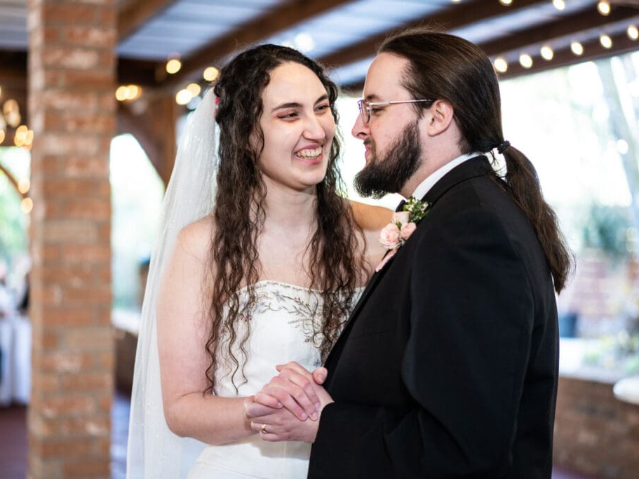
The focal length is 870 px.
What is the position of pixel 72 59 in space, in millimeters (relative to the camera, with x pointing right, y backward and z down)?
(-1206, -4254, -881)

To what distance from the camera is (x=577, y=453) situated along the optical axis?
6.44 m

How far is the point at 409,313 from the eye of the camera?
176 centimetres

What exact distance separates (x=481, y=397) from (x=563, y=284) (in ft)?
1.50

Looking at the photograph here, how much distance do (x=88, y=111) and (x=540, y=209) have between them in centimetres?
295

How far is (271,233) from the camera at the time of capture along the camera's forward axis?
2.57m

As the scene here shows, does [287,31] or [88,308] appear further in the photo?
[287,31]

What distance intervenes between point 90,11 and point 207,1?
9.25 feet

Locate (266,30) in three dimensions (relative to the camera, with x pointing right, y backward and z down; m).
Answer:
(-0.46, -7.45, -1.79)

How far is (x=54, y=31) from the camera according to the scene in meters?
4.21

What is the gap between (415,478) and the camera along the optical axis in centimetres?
167

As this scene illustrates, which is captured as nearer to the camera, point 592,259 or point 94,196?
point 94,196

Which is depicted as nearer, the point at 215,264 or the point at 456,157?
the point at 456,157

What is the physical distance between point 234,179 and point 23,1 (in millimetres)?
5311

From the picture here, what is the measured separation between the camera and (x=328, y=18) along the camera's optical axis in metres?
7.34

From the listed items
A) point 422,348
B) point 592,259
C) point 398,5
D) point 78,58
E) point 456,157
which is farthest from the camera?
point 592,259

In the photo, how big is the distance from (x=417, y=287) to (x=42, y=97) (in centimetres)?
310

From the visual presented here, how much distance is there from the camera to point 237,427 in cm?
217

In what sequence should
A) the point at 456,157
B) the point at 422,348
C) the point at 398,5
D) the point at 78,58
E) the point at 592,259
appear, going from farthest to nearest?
the point at 592,259
the point at 398,5
the point at 78,58
the point at 456,157
the point at 422,348

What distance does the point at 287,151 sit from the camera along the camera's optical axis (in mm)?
2386

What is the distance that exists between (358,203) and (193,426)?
972 millimetres

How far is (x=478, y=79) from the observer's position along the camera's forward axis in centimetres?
196

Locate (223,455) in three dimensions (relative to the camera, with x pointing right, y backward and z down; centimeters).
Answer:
(-27, -242, 60)
